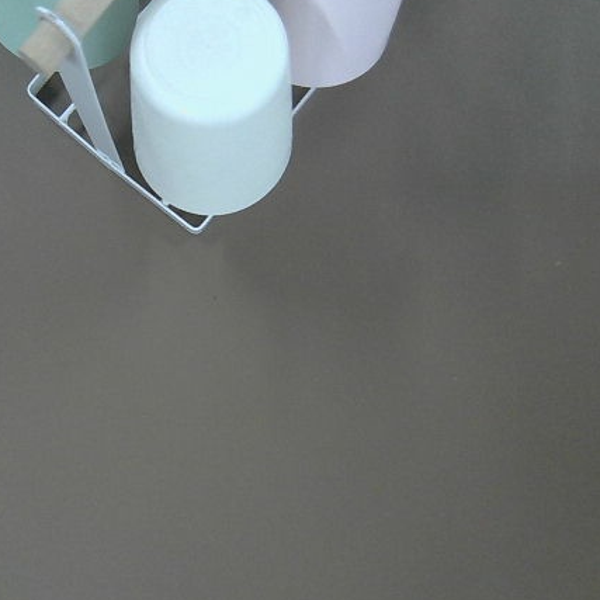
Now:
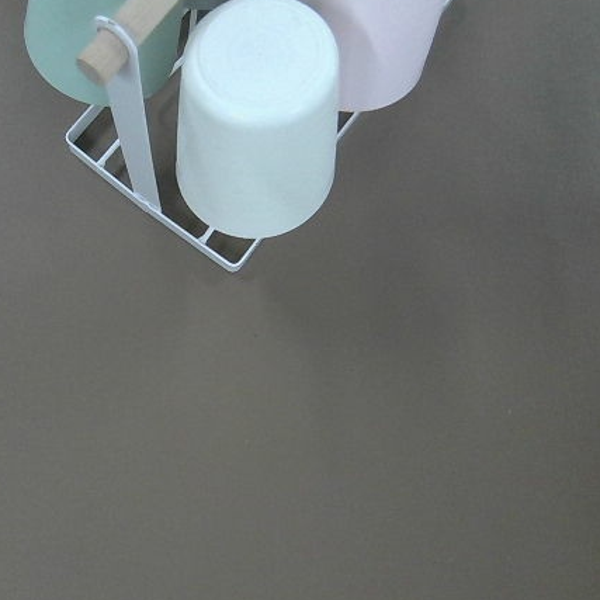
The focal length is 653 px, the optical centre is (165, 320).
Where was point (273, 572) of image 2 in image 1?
[220, 520]
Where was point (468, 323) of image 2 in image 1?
[420, 292]
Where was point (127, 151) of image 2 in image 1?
[83, 116]
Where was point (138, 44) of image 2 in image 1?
[82, 35]
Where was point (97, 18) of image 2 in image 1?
[38, 9]
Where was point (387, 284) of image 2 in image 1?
[344, 251]
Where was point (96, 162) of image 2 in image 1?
[58, 117]
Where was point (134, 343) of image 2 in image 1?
[95, 302]
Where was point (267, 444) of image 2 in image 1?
[220, 403]
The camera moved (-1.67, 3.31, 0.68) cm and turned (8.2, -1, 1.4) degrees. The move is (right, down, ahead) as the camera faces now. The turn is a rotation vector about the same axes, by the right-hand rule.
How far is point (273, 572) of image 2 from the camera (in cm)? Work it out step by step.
In image 1: (220, 520)
Lens distortion: small
With the camera's turn undone = (220, 520) rotated by (-8.2, 1, -1.4) degrees = (241, 626)
Parallax in y = 626 - 572 = 54 px
Pixels from centre = 626 - 320 = 306 px
Depth = (focal length * move down - pixels from centre * move ahead) / parallax = (653 * 3.31 - 306 * 0.68) / 54 = (2161.43 - 208.08) / 54 = 1953.35 / 54 = 36.2 cm
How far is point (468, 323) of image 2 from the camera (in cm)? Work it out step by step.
In image 1: (420, 292)
Lens distortion: small
With the camera's turn undone = (420, 292) rotated by (-8.2, 1, -1.4) degrees = (435, 379)
Parallax in y = 379 - 323 = 56 px
Pixels from centre = 379 - 320 = 59 px
Depth = (focal length * move down - pixels from centre * move ahead) / parallax = (653 * 3.31 - 59 * 0.68) / 56 = (2161.43 - 40.12) / 56 = 2121.31 / 56 = 37.9 cm
